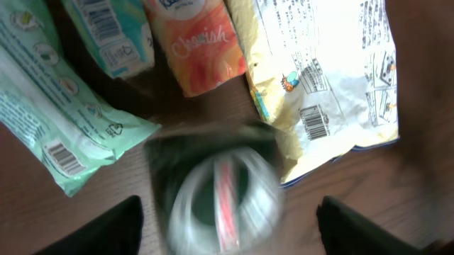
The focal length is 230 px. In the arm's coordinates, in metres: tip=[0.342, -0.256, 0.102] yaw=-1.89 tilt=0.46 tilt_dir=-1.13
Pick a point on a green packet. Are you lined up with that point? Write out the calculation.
Green packet: at (78, 134)
Spot straight below the gripper: (184, 149)
Error right in the image ≈ -0.070 m
Error up in the image ≈ 0.022 m
Image right, in the arm's axes = (cos(yaw), sin(yaw)) = (cos(-1.89), sin(-1.89)) = (-0.314, -0.949)
Image up, in the arm's axes = (-sin(yaw), cos(yaw)) = (0.949, -0.314)
Move = error right · image right + error up · image up = -0.070 · (-0.314, -0.949) + 0.022 · (0.949, -0.314) = (0.043, 0.060) m
Goal = tip + move = (0.342, -0.256) + (0.043, 0.060) = (0.385, -0.196) m
Length of the move = √(0.043² + 0.060²) = 0.074 m
Lined up (within 0.02 m)? 0.074 ≥ 0.02, so no
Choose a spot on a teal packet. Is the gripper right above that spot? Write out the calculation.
Teal packet: at (109, 20)
Spot straight below the gripper: (184, 149)
Error right in the image ≈ -0.046 m
Error up in the image ≈ 0.086 m
Image right, in the arm's axes = (cos(yaw), sin(yaw)) = (cos(-1.89), sin(-1.89)) = (-0.314, -0.949)
Image up, in the arm's axes = (-sin(yaw), cos(yaw)) = (0.949, -0.314)
Move = error right · image right + error up · image up = -0.046 · (-0.314, -0.949) + 0.086 · (0.949, -0.314) = (0.096, 0.017) m
Goal = tip + move = (0.342, -0.256) + (0.096, 0.017) = (0.438, -0.239) m
Length of the move = √(0.096² + 0.017²) = 0.097 m
Lined up (within 0.02 m)? 0.097 ≥ 0.02, so no
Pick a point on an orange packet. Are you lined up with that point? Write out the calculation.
Orange packet: at (189, 22)
Spot straight below the gripper: (184, 149)
Error right in the image ≈ -0.001 m
Error up in the image ≈ 0.095 m
Image right, in the arm's axes = (cos(yaw), sin(yaw)) = (cos(-1.89), sin(-1.89)) = (-0.314, -0.949)
Image up, in the arm's axes = (-sin(yaw), cos(yaw)) = (0.949, -0.314)
Move = error right · image right + error up · image up = -0.001 · (-0.314, -0.949) + 0.095 · (0.949, -0.314) = (0.090, -0.029) m
Goal = tip + move = (0.342, -0.256) + (0.090, -0.029) = (0.432, -0.285) m
Length of the move = √(0.090² + (-0.029)²) = 0.095 m
Lined up (within 0.02 m)? 0.095 ≥ 0.02, so no
